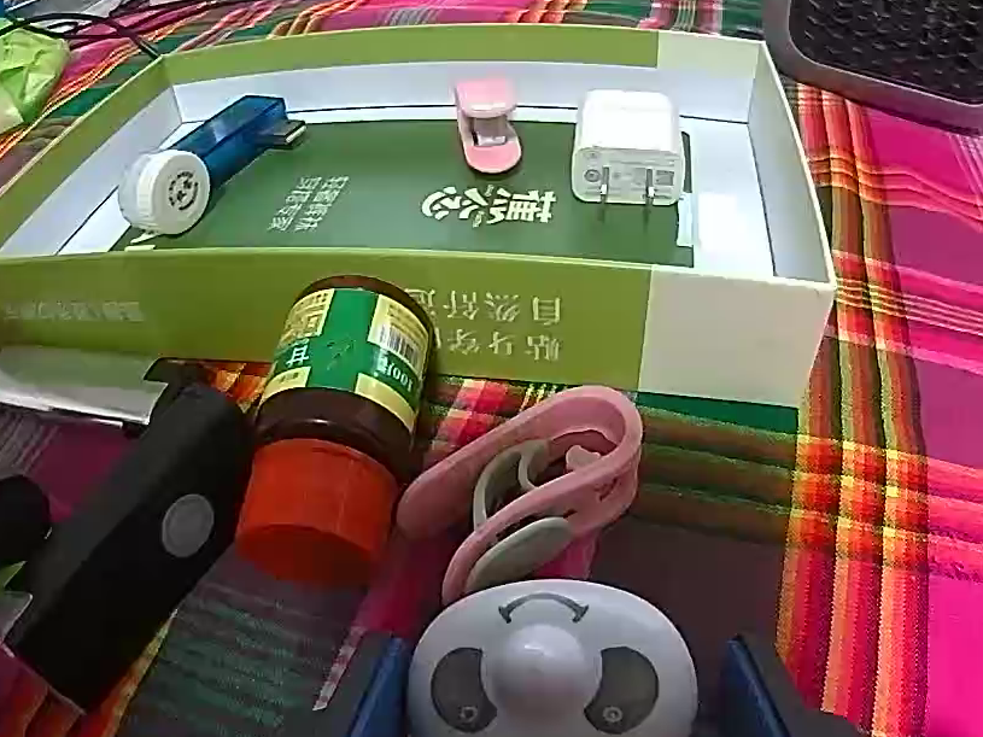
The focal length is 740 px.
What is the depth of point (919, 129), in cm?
26.0
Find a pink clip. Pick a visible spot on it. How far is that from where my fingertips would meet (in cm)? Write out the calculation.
Where the fingertips would meet: at (564, 668), depth ≈ 12.9 cm
Pink clip: at (526, 516), depth ≈ 12.7 cm
Ahead = object depth - fingertip depth = 12.7 - 12.9 = -0.2 cm
Right of the fingertips ≈ -0.7 cm
Down from the fingertips ≈ -2.7 cm
Straight-line distance = sqrt(ahead^2 + right^2 + down^2) = sqrt((-0.2)^2 + (-0.7)^2 + (-2.7)^2) = 2.8 cm
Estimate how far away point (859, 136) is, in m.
0.25
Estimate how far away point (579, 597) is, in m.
0.11
